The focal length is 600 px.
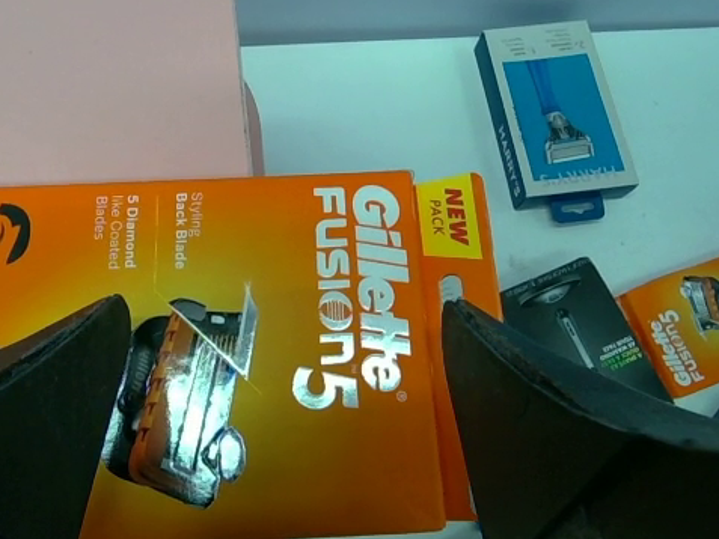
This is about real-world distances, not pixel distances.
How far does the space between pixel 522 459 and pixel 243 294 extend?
0.089 meters

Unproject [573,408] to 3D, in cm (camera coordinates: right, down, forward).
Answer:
(2.9, 1.9, 8.3)

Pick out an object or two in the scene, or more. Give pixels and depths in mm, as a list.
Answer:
- pink shelf [26,23]: 206 mm

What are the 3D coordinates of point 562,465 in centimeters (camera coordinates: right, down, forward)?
(2.8, 2.7, 8.4)

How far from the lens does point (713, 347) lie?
0.552 meters

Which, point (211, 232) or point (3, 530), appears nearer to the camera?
point (3, 530)

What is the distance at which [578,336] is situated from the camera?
51.3cm

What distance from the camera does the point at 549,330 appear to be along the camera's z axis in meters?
0.513

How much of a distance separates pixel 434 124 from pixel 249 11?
221mm

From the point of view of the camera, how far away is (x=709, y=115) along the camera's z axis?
25.40 inches

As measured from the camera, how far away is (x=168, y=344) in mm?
157

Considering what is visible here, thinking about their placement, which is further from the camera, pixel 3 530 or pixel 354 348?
pixel 354 348

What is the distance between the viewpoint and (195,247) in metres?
0.164

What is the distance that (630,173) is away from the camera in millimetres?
582

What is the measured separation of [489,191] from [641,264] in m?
0.160

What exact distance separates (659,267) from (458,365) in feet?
1.734

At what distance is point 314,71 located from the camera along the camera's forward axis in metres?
0.621
